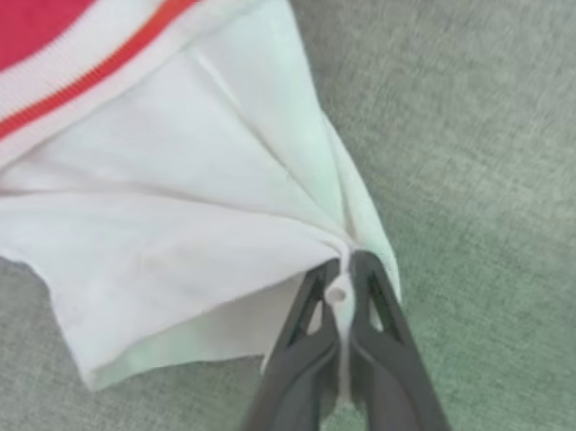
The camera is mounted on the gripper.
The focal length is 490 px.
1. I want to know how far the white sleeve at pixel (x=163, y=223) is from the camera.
The white sleeve at pixel (x=163, y=223) appears at a camera distance of 10.6 centimeters.
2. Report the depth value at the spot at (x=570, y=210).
Relative to the camera, the spot at (x=570, y=210) sits at a depth of 11.9 centimeters.
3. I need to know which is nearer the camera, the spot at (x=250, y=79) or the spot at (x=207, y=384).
In this photo, of the spot at (x=250, y=79) and the spot at (x=207, y=384), the one closer to the camera is the spot at (x=250, y=79).
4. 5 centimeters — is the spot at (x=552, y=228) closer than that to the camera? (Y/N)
N
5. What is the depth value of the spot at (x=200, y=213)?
Along the camera's viewing axis, the spot at (x=200, y=213) is 10.5 centimeters out.
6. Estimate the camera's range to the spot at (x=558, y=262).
From where the picture was taken, the spot at (x=558, y=262) is about 12.0 centimeters away.
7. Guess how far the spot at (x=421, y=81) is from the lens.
The spot at (x=421, y=81) sits 11.8 centimeters from the camera.
